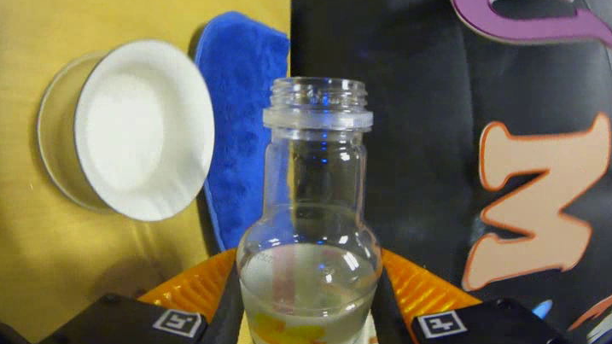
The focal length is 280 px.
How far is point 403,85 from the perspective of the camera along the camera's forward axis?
1.408 feet

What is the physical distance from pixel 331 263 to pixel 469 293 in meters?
0.518

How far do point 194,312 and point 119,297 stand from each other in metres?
0.029

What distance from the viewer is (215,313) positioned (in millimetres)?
83

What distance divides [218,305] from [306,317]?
0.108ft

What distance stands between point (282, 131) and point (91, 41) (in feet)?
0.544

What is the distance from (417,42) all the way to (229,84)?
13.83 inches

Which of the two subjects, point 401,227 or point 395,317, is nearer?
point 395,317

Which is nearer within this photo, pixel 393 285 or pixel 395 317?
pixel 395 317

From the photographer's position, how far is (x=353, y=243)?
98 millimetres

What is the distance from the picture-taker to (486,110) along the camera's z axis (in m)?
0.381

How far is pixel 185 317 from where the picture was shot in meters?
0.072

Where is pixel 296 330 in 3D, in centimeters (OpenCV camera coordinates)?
(-0.4, 7.1, 9.0)

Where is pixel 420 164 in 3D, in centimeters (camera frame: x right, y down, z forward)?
(19.3, -1.0, 43.5)

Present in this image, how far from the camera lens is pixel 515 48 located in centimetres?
33.9

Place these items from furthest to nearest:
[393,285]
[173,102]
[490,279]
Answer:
[490,279] > [173,102] > [393,285]

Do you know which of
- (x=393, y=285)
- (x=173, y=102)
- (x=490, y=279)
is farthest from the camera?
(x=490, y=279)

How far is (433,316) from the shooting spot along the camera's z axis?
7.2 cm

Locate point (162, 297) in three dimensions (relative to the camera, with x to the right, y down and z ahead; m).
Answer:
(-0.056, 0.059, 0.087)

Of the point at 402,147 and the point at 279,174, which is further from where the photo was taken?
the point at 402,147

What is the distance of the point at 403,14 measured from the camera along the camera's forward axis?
0.408m

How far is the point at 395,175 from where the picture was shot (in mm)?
452
